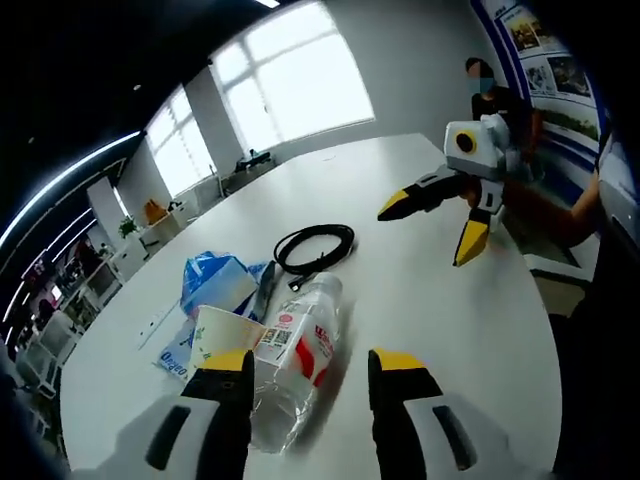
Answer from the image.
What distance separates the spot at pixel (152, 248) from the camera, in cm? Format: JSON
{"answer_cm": 273.6}
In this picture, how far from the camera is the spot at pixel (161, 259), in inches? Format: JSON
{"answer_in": 27.1}
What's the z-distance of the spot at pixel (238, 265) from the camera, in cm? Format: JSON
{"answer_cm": 24.6}
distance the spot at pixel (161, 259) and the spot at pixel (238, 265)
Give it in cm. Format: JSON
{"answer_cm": 68.5}
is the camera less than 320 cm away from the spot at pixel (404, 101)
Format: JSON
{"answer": true}
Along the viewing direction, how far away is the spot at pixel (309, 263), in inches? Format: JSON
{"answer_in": 11.7}
